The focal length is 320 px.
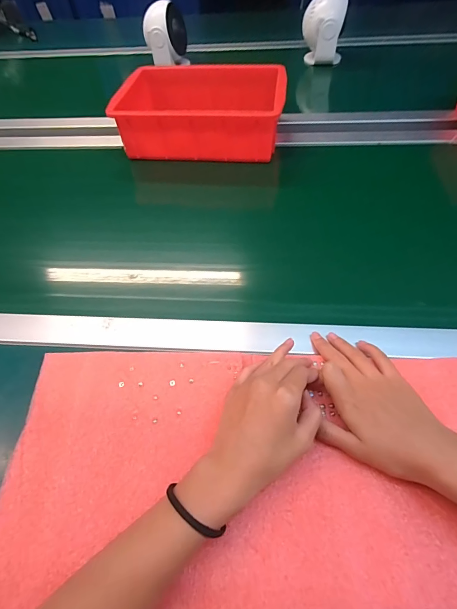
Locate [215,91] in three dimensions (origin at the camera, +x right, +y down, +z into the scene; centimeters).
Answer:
(-2.7, -45.1, 68.8)

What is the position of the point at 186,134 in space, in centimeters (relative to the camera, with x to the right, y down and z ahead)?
(-7.3, -29.5, 56.4)

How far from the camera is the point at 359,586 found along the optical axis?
0.23 meters

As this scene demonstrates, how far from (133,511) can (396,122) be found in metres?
0.78

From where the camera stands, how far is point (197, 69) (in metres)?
0.66

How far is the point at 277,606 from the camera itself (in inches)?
9.10

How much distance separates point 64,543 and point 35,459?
77 millimetres

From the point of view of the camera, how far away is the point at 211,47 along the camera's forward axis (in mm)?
1002

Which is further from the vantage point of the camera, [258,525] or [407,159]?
[407,159]

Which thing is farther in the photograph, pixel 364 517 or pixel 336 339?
pixel 336 339

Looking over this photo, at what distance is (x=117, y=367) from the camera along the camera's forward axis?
34.9cm

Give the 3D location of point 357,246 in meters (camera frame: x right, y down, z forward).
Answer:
(0.310, -0.139, 0.778)

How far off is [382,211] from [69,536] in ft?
2.52

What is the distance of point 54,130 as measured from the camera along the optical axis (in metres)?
0.76

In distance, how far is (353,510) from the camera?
263 mm

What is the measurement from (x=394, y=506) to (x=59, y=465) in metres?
0.29

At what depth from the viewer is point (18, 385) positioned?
1.187 ft

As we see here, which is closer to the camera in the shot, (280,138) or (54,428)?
(54,428)

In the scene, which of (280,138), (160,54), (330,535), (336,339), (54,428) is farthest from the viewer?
(160,54)

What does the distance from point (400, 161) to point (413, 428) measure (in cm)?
59.2

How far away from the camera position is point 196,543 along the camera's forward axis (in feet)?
0.78

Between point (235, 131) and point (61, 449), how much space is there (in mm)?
515

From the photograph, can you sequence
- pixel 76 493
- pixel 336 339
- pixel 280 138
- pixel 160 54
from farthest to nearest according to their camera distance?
pixel 160 54, pixel 280 138, pixel 336 339, pixel 76 493
